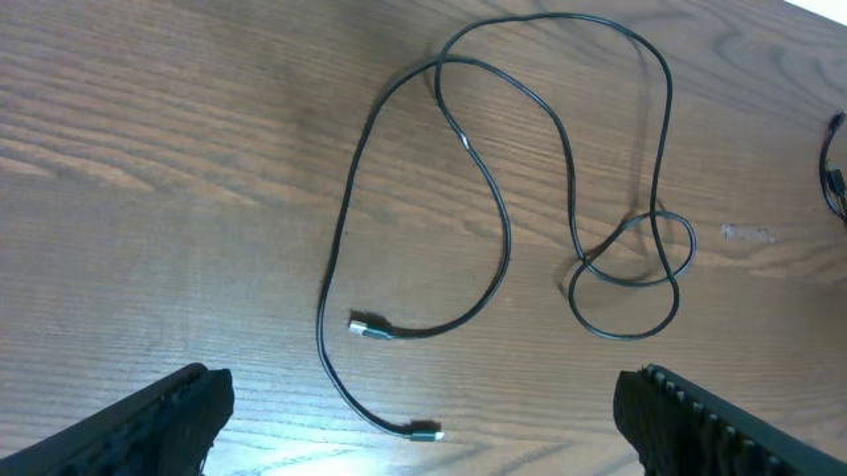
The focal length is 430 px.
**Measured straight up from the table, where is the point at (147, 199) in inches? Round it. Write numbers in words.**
Zero inches.

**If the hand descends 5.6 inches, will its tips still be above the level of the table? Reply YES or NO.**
YES.

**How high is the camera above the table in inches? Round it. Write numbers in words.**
Fourteen inches.

